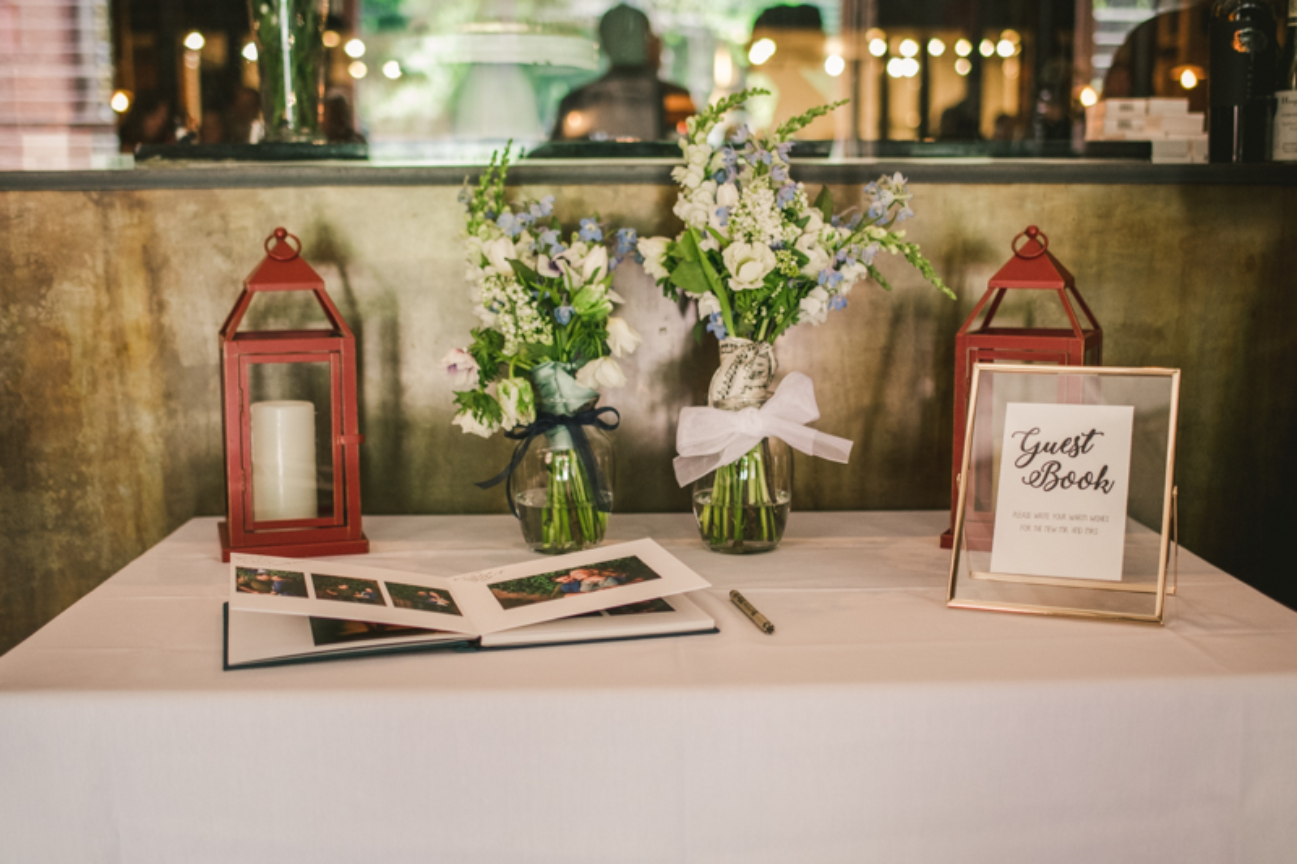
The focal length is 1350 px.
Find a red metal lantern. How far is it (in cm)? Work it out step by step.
Location: (291, 423)
Opposite edges: (281, 229), (297, 556)
Apparent size = sqrt((297 - 281)**2 + (556 - 229)**2) = 327 px
True size ~ 33.9 cm
Distance = focal length * true size / apparent size = 1350 * 33.9 / 327 = 140.0 cm
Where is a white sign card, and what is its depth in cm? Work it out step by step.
Location: (1062, 490)
Opposite edges: (1053, 574), (1074, 406)
Apparent size = sqrt((1074 - 1053)**2 + (574 - 406)**2) = 169 px
True size ~ 15.4 cm
Distance = focal length * true size / apparent size = 1350 * 15.4 / 169 = 123.0 cm
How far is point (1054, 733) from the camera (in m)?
1.063
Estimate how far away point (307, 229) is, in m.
1.609
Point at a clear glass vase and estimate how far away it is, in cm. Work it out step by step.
Location: (746, 495)
Opposite edges: (730, 553), (764, 399)
Apparent size = sqrt((764 - 730)**2 + (553 - 399)**2) = 158 px
True size ~ 16.3 cm
Distance = focal length * true size / apparent size = 1350 * 16.3 / 158 = 139.3 cm
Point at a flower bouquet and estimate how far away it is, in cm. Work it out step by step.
Location: (761, 294)
Opposite edges: (731, 550), (761, 93)
Apparent size = sqrt((761 - 731)**2 + (550 - 93)**2) = 458 px
True size ~ 46.0 cm
Distance = focal length * true size / apparent size = 1350 * 46.0 / 458 = 135.6 cm
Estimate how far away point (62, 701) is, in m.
1.043
